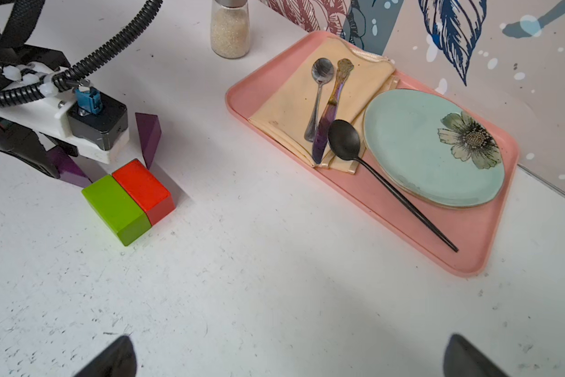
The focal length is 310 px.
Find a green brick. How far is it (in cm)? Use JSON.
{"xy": [110, 201], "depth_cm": 29.9}
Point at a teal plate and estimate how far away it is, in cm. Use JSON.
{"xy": [435, 149], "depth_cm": 43.6}
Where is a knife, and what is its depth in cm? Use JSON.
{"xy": [346, 65], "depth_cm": 51.8}
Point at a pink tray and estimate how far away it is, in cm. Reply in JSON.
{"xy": [468, 226], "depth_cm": 38.0}
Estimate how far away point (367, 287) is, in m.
0.322
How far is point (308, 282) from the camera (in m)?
0.315
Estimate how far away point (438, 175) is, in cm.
40.9
